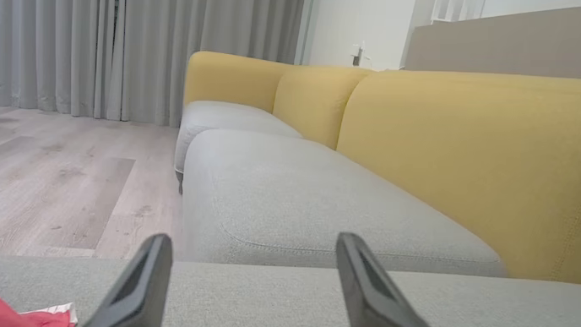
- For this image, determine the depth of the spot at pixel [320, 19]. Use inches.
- ~127.1 in
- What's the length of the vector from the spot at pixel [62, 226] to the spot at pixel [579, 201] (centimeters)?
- ~137.0 cm
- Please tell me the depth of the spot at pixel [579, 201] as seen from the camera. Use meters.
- ~0.743 m
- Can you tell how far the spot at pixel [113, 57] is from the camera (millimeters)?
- ~3392 mm
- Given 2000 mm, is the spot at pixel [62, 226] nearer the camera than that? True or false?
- true
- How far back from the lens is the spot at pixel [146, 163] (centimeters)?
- ~225.9 cm
